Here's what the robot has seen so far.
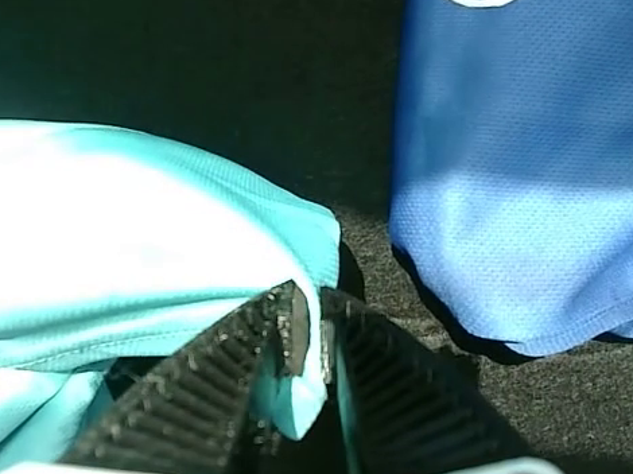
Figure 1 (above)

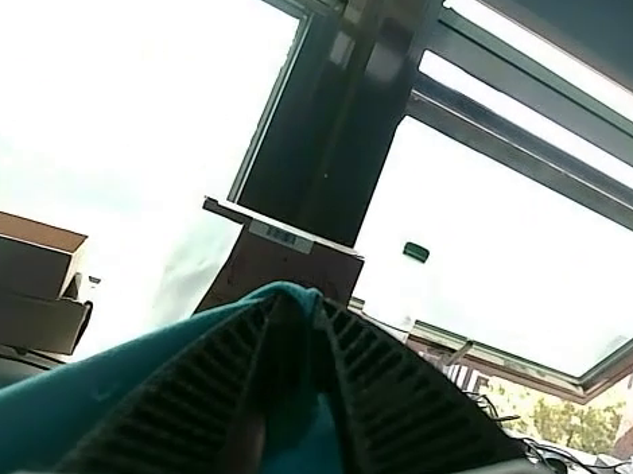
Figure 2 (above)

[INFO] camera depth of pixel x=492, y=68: 102.5 centimeters
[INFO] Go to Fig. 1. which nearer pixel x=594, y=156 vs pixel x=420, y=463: pixel x=420, y=463
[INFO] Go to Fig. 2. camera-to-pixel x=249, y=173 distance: 85.1 centimeters
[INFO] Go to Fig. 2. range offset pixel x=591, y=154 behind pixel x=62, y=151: 31.0 centimeters
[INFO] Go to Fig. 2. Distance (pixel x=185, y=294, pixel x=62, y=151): 33.8 centimeters
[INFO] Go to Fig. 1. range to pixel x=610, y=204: 17.0 centimeters
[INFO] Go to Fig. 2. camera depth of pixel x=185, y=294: 62.1 centimeters
